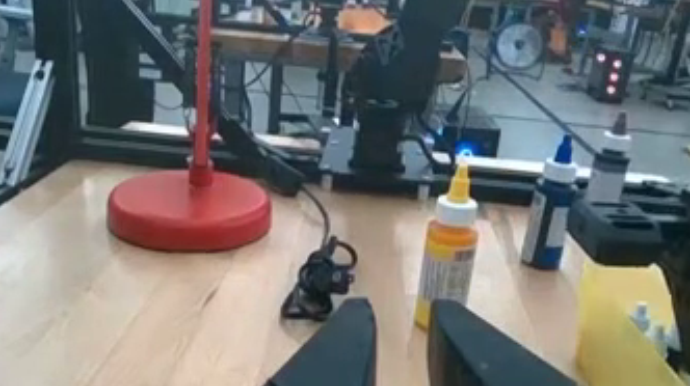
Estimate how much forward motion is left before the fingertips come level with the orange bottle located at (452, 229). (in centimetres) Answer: 33.0
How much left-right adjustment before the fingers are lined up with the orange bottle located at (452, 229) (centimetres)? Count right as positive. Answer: +6.4
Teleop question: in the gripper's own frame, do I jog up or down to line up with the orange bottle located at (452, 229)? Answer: down
